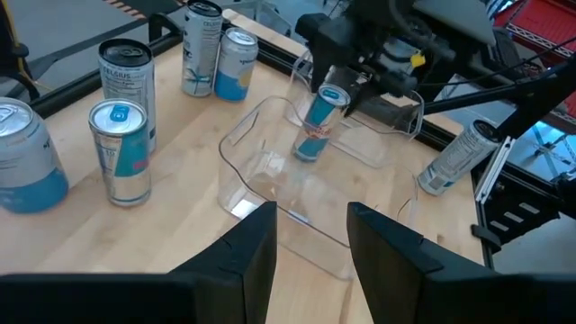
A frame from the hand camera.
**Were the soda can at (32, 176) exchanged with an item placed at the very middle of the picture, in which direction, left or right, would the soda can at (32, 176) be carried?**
right

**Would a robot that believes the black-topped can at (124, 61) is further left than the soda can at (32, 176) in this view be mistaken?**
yes

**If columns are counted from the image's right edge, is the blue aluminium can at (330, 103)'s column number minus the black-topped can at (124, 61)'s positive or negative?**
negative

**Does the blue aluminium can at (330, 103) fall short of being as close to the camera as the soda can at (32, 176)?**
yes

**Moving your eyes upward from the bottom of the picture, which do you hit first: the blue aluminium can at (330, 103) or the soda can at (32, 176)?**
the soda can

